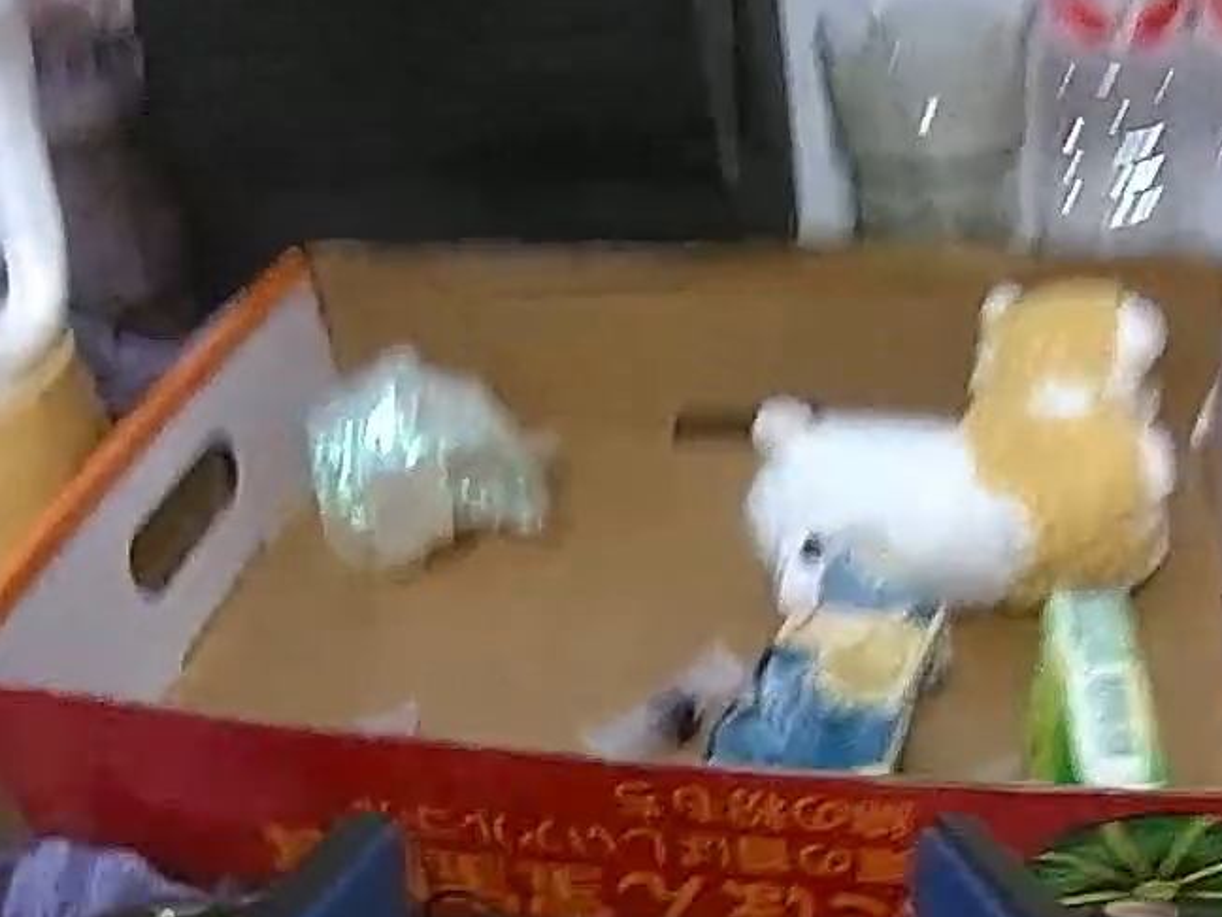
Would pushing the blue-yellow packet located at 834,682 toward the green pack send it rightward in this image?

yes

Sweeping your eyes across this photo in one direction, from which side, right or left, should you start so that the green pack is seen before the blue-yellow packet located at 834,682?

right

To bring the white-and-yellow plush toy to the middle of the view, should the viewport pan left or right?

right

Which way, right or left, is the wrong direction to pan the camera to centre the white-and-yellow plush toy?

left

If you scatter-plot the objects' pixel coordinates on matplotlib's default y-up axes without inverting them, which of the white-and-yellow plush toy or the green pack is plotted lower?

the white-and-yellow plush toy

